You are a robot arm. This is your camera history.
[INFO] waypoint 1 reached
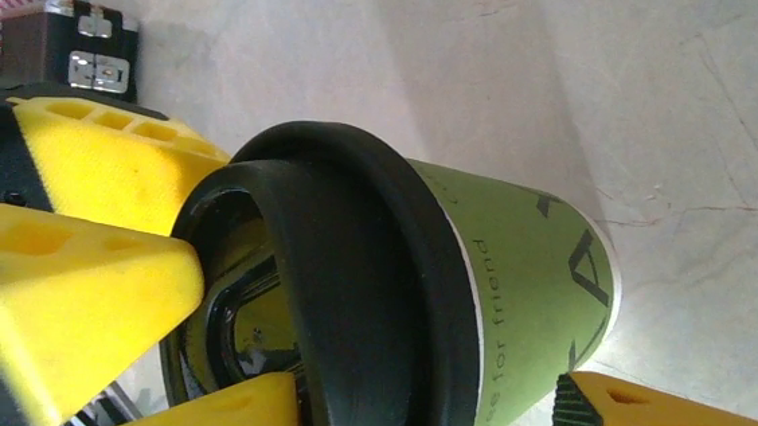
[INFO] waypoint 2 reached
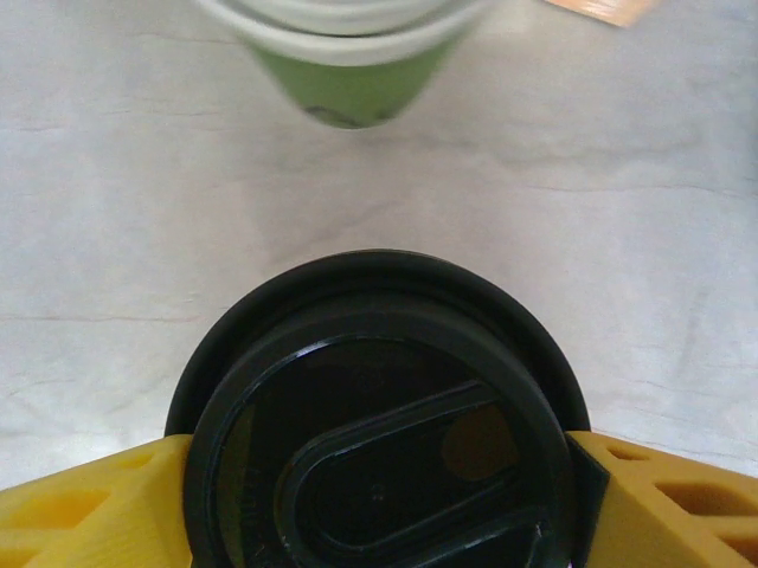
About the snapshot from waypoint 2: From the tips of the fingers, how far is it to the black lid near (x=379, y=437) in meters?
0.015
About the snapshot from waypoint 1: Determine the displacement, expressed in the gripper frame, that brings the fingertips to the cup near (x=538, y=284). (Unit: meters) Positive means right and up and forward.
[0.022, 0.010, 0.021]
